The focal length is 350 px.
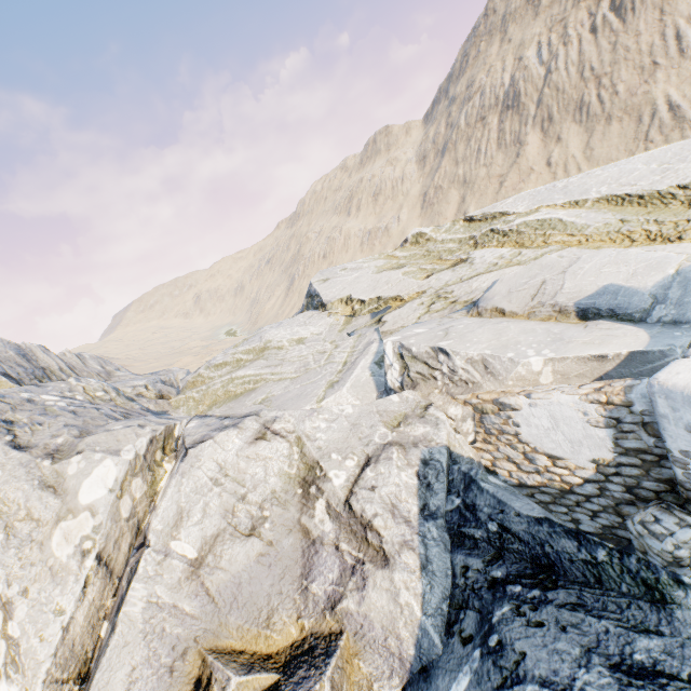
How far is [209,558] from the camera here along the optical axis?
5496mm

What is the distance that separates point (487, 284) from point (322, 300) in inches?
291

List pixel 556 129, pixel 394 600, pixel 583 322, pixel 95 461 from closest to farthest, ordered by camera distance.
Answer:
pixel 394 600, pixel 95 461, pixel 583 322, pixel 556 129

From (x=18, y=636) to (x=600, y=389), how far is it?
29.7 ft

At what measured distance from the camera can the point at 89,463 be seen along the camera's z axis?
6.22 m

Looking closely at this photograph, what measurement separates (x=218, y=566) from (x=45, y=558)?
2.68 meters

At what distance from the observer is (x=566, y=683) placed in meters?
3.30

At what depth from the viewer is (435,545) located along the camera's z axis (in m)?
5.09

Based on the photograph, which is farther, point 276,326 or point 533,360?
point 276,326

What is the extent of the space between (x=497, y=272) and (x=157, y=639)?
12.6 metres

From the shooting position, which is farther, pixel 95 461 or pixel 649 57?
pixel 649 57

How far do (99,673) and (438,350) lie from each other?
7.28m

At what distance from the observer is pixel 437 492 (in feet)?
18.6

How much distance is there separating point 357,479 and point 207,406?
1077cm

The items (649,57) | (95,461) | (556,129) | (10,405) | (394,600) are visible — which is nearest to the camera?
(394,600)

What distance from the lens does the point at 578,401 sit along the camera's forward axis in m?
5.34

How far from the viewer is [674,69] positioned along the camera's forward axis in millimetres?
33781

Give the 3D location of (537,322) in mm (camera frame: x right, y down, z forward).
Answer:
(4388, -531, 7910)

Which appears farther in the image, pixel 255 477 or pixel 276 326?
pixel 276 326

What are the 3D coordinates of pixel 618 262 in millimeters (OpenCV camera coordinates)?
(6393, -1937, 8102)

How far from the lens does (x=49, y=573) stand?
526 cm

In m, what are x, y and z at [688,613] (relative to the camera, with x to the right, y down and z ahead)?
(3.43, 2.68, 3.46)

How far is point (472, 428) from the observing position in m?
7.09
